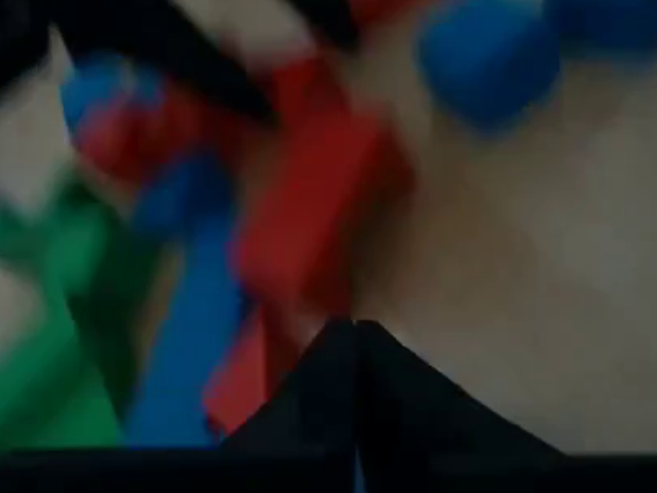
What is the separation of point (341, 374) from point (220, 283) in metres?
0.097

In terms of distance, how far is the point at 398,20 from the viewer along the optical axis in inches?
8.85

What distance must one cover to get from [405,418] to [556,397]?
73 millimetres

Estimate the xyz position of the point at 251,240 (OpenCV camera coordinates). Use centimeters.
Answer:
(-2.3, -0.2, 15.3)

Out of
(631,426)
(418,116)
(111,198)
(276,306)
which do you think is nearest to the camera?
(631,426)

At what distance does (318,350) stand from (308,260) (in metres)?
0.054

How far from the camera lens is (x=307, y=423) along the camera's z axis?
0.063 metres

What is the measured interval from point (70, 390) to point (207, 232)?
70 mm

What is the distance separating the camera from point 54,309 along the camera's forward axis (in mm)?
178

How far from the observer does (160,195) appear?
20.7 centimetres

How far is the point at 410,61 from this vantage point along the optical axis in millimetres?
208

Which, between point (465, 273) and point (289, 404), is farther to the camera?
point (465, 273)

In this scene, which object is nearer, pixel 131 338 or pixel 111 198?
pixel 131 338

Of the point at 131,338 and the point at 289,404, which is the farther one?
the point at 131,338

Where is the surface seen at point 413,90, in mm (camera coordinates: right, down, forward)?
(31, -58, 198)

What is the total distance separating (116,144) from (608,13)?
183 millimetres

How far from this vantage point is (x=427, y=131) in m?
0.185

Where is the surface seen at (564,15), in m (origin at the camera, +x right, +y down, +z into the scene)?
(0.072, -0.071, 0.165)

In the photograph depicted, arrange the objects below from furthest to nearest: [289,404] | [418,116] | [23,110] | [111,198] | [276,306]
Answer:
[23,110] → [111,198] → [418,116] → [276,306] → [289,404]

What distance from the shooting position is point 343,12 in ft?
0.655

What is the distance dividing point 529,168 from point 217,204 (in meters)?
0.112

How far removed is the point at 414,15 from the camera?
0.725 feet

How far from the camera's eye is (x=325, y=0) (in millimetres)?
199
